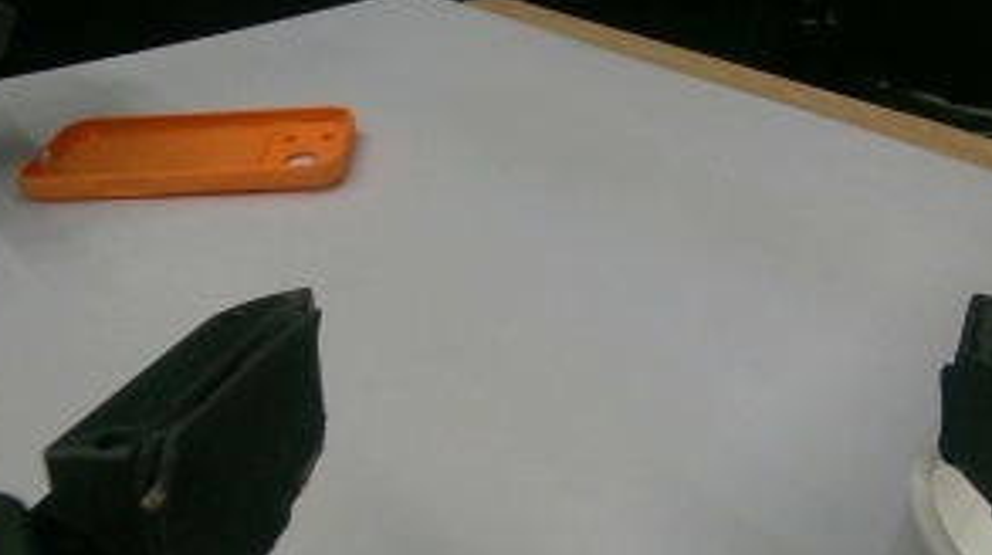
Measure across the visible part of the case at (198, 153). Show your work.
Actual size ≈ 15.9 cm
Endpoints: (27, 161), (352, 147)
Size in the image = √((352 - 27)² + (161 - 147)²) = 325 px
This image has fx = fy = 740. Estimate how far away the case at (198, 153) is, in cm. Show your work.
Distance = focal length · actual size / size in the image = 740 · 15.9 / 325 = 36.2 cm
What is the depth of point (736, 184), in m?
0.37
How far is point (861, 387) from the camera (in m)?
0.25
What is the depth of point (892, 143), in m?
0.42
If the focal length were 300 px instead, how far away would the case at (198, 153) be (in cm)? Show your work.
Distance = focal length · actual size / size in the image = 300 · 15.9 / 325 = 14.7 cm
